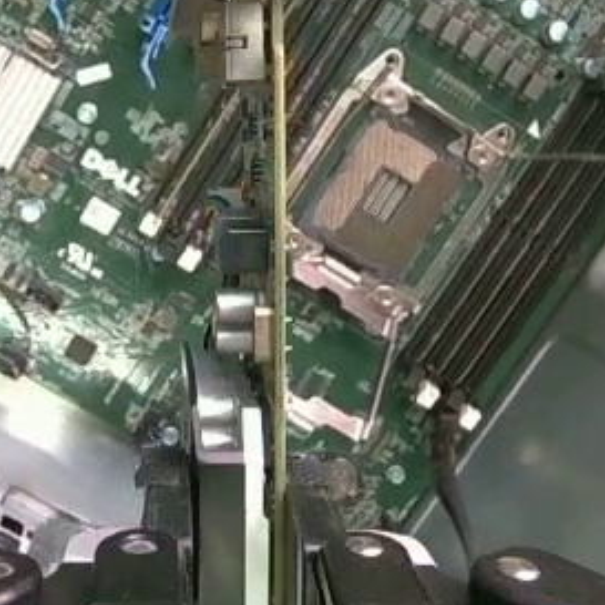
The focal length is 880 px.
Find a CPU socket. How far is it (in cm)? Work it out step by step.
Location: (395, 182)
Endpoints: (322, 291), (443, 110)
Apparent size = sqrt((443 - 322)^2 + (291 - 110)^2) = 218 px
Physical size ≈ 8.8 cm
Depth = focal length * physical size / apparent size = 880 * 8.8 / 218 = 35.5 cm
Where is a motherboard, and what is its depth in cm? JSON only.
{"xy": [12, 156], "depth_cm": 34.2}
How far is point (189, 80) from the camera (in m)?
0.349
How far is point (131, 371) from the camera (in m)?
0.369
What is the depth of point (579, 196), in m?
0.363
